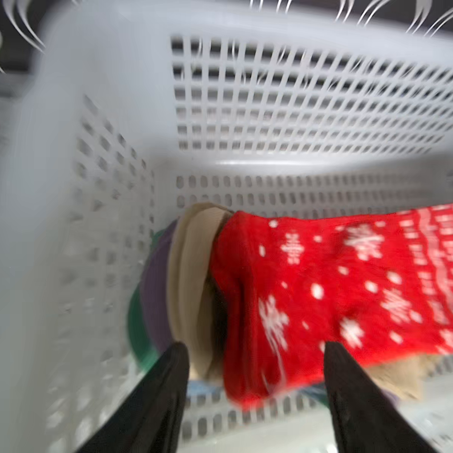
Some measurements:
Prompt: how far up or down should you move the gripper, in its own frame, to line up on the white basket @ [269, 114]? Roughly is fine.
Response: Up by 3 in

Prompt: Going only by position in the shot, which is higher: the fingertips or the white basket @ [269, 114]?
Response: The white basket @ [269, 114]

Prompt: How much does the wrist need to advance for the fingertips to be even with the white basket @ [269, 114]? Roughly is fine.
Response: 5 in

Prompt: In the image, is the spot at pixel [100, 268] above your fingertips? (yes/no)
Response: Yes

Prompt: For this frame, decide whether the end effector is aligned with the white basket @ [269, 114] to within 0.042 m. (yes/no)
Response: No

